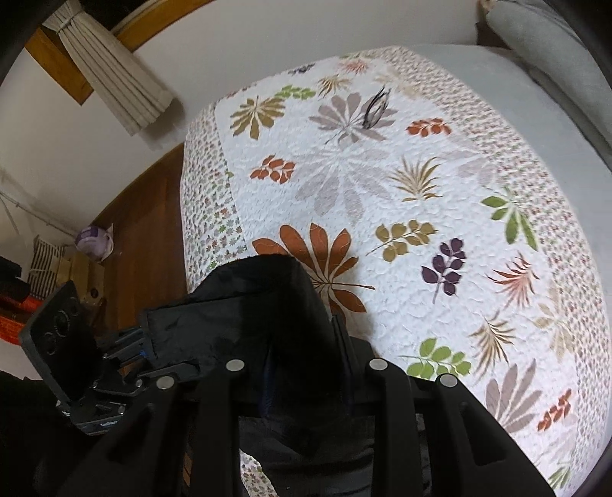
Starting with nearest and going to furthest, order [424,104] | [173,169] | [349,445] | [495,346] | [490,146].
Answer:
[349,445]
[495,346]
[490,146]
[424,104]
[173,169]

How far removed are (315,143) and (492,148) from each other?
0.360 metres

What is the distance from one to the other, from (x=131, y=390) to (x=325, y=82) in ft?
2.064

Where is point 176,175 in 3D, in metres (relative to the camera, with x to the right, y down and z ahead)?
(-0.807, -0.529, 1.245)

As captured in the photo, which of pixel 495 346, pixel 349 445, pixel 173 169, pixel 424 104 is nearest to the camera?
pixel 349 445

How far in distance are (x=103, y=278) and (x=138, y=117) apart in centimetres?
115.7

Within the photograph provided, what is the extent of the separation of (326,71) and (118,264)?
5.189 ft

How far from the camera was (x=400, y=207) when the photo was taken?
328 mm

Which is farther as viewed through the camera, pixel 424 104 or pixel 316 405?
pixel 424 104

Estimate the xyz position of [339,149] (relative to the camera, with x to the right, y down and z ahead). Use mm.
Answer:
(60, -193, 376)

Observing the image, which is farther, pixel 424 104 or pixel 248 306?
pixel 424 104

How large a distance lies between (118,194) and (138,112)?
76.9 cm

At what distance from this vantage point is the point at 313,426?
4.33 inches

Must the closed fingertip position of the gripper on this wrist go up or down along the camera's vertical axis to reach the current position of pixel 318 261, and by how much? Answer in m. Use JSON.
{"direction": "up", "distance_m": 0.035}

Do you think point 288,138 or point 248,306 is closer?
point 248,306

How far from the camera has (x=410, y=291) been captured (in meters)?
0.292

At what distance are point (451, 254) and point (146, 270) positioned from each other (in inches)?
54.49

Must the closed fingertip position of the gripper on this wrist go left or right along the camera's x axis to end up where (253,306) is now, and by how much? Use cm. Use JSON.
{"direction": "left", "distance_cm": 2.8}

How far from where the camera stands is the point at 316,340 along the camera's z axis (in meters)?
0.109

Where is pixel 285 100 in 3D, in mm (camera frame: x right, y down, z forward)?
(-45, -361, 441)

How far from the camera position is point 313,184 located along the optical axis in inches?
14.24

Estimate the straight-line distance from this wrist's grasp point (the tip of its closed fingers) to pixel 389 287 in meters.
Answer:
0.203

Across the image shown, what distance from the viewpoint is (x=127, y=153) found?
3.191ft

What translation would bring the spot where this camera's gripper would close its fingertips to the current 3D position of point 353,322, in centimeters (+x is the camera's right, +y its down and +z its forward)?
(6.2, 4.6, 16.6)

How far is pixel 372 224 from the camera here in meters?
0.327

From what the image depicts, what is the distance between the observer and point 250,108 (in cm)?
45.4

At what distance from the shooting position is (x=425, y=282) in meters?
0.291
